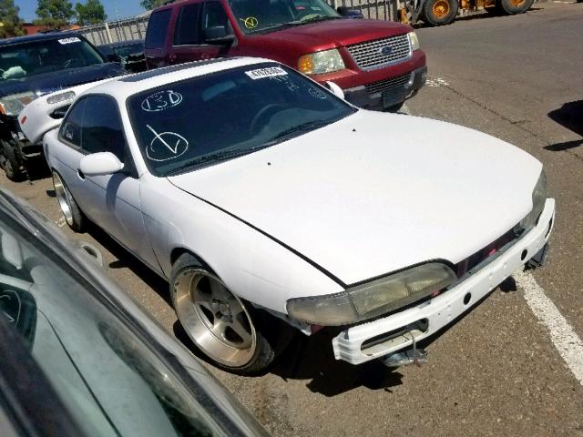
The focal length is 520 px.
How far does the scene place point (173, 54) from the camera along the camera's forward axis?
7312mm

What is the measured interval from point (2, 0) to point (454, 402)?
6840cm

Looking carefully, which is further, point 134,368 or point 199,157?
point 199,157

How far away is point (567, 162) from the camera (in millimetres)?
4695

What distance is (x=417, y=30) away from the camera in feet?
55.4

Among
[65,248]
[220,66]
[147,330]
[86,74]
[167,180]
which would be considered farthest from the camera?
[86,74]

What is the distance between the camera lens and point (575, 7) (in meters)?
16.9

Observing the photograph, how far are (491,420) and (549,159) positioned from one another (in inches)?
130

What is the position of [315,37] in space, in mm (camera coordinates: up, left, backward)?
(1993, -266, -5703)

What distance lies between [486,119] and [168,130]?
4.46 metres

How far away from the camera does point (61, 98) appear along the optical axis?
5207mm

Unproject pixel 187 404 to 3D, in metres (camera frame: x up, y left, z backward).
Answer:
(-0.45, 0.25, -1.24)

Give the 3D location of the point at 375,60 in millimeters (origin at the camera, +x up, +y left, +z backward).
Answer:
(1783, -950, -5836)

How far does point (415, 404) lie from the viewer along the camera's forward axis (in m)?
2.37

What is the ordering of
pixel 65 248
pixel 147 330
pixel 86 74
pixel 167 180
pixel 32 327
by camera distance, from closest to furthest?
pixel 32 327 → pixel 147 330 → pixel 65 248 → pixel 167 180 → pixel 86 74

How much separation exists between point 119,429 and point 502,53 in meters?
11.1

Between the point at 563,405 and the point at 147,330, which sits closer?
the point at 147,330

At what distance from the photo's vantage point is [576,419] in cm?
216

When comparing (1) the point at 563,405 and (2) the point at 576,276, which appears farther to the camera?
(2) the point at 576,276

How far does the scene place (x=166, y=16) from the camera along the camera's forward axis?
25.0 ft

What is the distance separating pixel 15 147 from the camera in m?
6.69

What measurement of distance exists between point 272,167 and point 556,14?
646 inches

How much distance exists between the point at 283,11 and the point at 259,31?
562 mm
